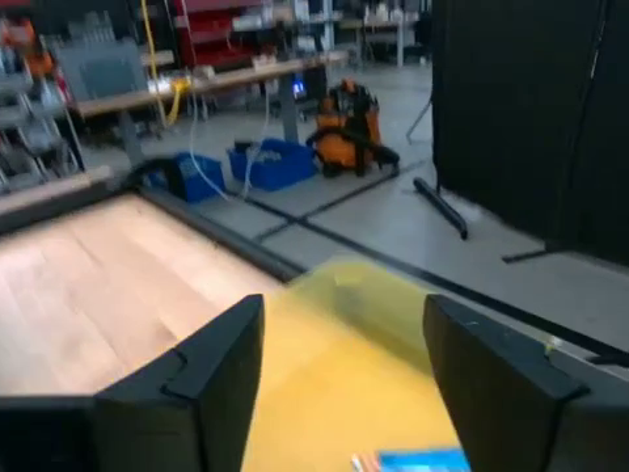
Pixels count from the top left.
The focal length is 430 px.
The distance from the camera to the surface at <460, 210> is 241.8 cm.
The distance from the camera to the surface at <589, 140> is 167.9 cm.
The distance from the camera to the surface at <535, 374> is 6.6 cm.
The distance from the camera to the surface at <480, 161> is 225.4 cm.
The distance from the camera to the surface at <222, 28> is 447.5 cm.
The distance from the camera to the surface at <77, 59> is 192.7 cm.
